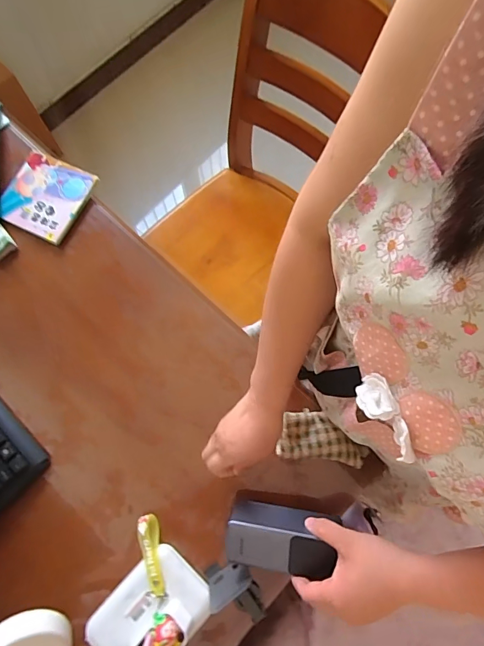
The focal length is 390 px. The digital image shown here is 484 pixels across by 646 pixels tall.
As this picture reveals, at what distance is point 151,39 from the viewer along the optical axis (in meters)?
1.760

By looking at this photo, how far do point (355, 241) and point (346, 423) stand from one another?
22.0 centimetres

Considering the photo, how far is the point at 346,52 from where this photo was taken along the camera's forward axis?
748mm

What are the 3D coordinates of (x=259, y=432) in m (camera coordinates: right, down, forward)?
(0.020, 0.128, 0.439)

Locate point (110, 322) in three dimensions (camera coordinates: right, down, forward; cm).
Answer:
(-20.5, 0.2, 60.5)

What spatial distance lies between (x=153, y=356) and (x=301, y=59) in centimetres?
64.1

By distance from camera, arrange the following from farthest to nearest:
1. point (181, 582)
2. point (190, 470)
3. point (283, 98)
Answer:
point (283, 98) → point (190, 470) → point (181, 582)

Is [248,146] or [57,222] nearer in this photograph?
[57,222]

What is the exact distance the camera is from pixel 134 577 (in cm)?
47.8

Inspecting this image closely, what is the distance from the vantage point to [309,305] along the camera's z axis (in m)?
0.383

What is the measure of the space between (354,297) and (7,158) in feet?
2.384

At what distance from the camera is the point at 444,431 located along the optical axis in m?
0.251

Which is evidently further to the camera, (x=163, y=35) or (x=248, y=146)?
(x=163, y=35)

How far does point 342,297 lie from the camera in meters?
0.295

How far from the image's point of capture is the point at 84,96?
1.787m

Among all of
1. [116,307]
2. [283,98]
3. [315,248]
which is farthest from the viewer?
[283,98]

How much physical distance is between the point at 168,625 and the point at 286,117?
0.952 meters

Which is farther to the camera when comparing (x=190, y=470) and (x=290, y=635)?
(x=290, y=635)

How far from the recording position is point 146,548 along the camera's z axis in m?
0.476

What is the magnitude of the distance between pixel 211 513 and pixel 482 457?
1.245 feet

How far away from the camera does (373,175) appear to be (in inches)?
9.42

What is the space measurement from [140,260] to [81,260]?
9.7 cm

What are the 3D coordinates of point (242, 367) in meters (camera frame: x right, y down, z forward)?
(0.001, 0.066, 0.562)
